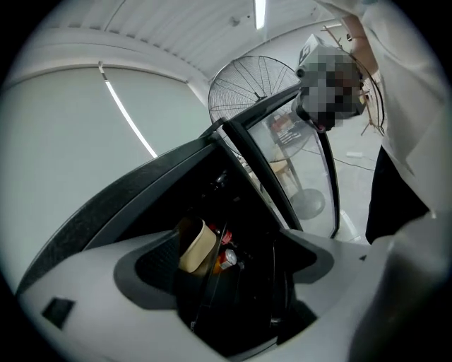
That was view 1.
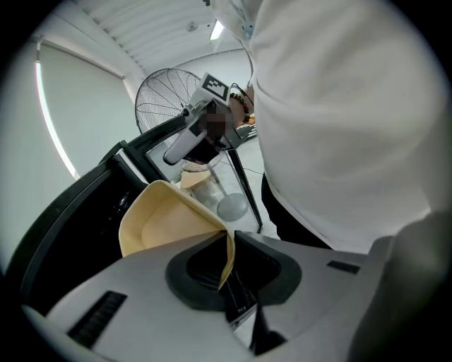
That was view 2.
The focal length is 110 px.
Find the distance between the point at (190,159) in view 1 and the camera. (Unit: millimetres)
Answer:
Seen from the camera, the point at (190,159) in view 1 lies at a depth of 140mm.
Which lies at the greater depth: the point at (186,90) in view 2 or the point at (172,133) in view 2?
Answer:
Looking at the point at (186,90) in view 2 and the point at (172,133) in view 2, the one further back is the point at (186,90) in view 2.
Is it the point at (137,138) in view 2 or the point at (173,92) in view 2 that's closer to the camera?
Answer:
In the comparison between the point at (137,138) in view 2 and the point at (173,92) in view 2, the closer to the camera is the point at (137,138) in view 2.
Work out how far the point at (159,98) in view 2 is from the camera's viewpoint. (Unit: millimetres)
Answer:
Along the camera's viewing axis, the point at (159,98) in view 2 is 500mm out.
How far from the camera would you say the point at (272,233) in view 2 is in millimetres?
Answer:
The estimated depth of the point at (272,233) in view 2 from the camera is 888mm.
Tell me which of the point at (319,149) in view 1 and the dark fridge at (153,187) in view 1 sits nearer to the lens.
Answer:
Out of the point at (319,149) in view 1 and the dark fridge at (153,187) in view 1, closest to the camera is the dark fridge at (153,187) in view 1.
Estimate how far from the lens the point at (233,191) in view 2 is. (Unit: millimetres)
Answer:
The distance between the lens and the point at (233,191) in view 2 is 597mm.
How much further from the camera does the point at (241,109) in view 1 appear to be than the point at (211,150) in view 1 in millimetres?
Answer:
Compared with the point at (211,150) in view 1, the point at (241,109) in view 1 is farther from the lens by 418mm.
